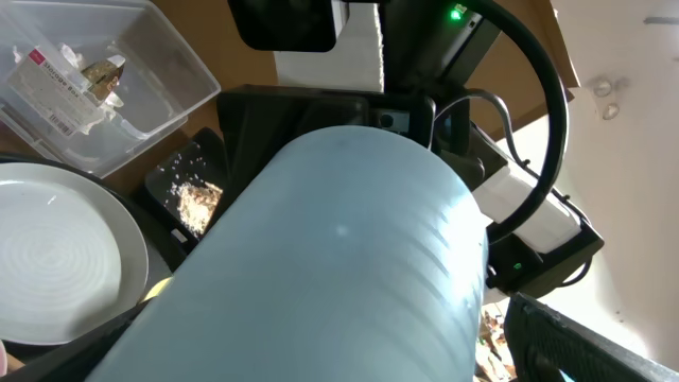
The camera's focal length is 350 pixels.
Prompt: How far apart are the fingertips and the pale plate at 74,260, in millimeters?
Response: roughly 380mm

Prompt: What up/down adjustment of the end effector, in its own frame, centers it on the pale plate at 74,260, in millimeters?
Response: 148mm down

